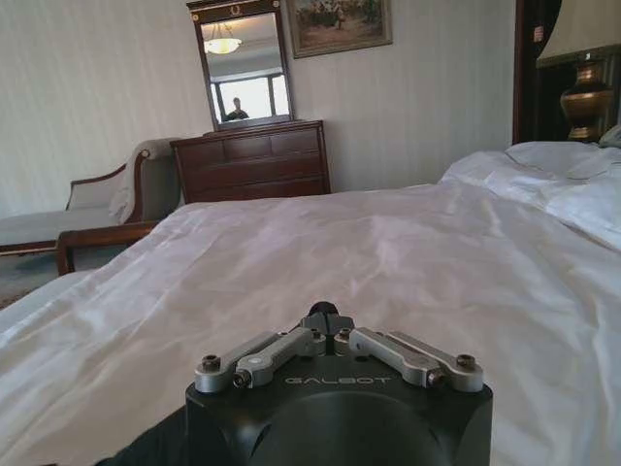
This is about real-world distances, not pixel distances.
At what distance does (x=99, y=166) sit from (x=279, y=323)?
3.437m

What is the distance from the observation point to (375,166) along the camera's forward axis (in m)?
3.264

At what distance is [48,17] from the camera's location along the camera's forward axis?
3032 mm

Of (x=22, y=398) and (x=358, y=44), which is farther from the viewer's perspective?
(x=358, y=44)

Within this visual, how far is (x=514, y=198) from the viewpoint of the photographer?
3.177 ft

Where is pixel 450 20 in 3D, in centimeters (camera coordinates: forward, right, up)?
(291.1, 112.2, 165.7)

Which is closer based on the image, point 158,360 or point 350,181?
point 158,360

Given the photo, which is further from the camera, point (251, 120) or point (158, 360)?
point (251, 120)

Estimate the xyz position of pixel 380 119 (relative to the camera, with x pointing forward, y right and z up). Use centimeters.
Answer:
(315.4, 62.5, 95.8)

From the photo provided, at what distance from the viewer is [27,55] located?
311.8cm

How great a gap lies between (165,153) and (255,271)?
2375 millimetres

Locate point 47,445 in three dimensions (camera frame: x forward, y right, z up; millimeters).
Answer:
(355, -244, -198)

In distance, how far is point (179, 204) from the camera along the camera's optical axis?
3.376 m

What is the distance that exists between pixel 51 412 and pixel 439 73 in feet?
10.821

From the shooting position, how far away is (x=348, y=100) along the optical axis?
3125 mm

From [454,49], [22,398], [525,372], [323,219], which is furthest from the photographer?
[454,49]

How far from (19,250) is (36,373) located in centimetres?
301.9

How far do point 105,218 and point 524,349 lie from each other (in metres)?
3.023

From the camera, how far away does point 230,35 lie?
9.808 ft

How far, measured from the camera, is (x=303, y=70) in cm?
307.4

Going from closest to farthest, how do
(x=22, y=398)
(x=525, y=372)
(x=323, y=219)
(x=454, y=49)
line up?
(x=525, y=372)
(x=22, y=398)
(x=323, y=219)
(x=454, y=49)

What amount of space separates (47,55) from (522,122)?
3893 mm

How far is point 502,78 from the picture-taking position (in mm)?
3002
